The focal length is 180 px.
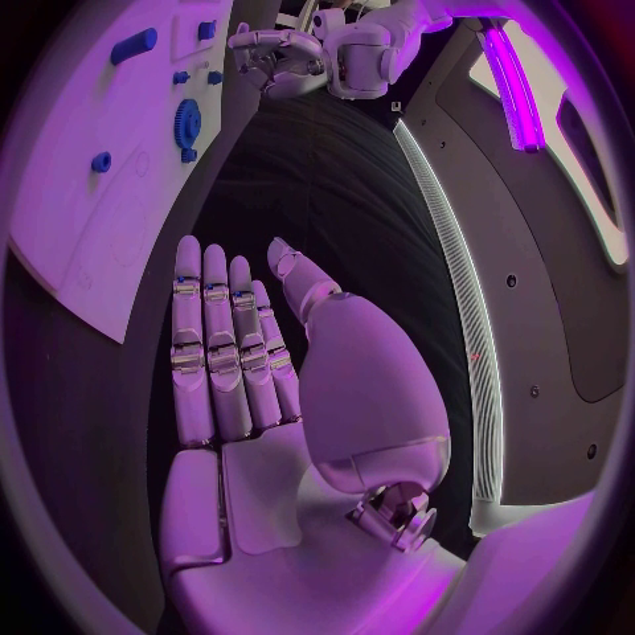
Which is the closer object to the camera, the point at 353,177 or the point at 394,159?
the point at 353,177

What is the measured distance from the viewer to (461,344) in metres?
1.274

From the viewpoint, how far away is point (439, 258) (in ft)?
4.902

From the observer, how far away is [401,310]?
0.963m

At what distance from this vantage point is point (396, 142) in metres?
2.055

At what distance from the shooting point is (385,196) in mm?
1247

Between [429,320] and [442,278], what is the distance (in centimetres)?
59.1

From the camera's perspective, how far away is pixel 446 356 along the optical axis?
1.104 metres

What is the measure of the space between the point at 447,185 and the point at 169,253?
245.4 cm

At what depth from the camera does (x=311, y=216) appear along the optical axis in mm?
801

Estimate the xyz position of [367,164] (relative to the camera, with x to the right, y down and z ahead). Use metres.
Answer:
(0.467, -1.050, 1.273)

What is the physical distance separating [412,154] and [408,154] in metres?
0.080

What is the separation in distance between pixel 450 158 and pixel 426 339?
1861 millimetres

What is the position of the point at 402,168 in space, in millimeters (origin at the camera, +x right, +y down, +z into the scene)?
(1112, -1467, 1733)

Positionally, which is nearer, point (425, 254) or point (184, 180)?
point (184, 180)

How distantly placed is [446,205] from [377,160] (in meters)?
0.917

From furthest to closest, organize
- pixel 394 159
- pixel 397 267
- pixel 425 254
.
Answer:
1. pixel 394 159
2. pixel 425 254
3. pixel 397 267

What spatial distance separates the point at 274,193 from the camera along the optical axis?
71.4 cm

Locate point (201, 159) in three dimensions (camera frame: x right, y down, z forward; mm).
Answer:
(-226, -257, 264)

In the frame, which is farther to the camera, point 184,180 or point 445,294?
point 445,294

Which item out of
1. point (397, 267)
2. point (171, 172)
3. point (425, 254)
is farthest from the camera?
point (425, 254)

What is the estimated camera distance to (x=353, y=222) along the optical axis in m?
0.946

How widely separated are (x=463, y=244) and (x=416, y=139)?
150.8 centimetres
